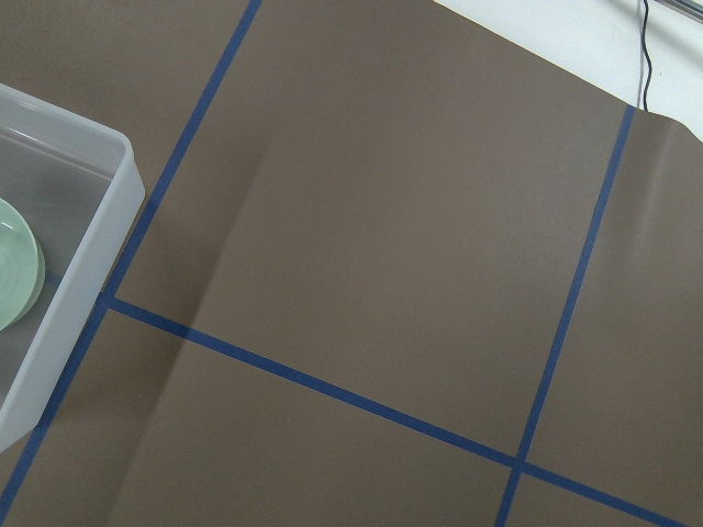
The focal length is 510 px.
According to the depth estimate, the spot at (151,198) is 0.447 m from the camera.
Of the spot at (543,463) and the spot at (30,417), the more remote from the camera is the spot at (543,463).
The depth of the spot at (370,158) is 0.490 m.
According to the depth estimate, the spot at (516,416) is 0.485 m from the camera.
